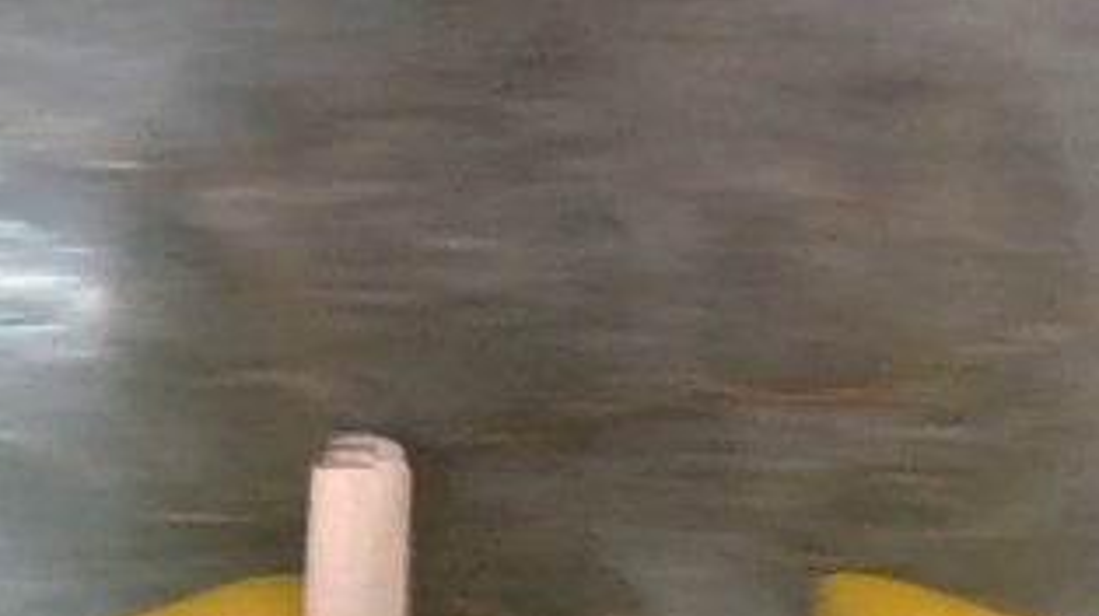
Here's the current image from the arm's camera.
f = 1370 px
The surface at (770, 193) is 0.0 centimeters above the floor.
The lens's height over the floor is 7.6 centimeters.
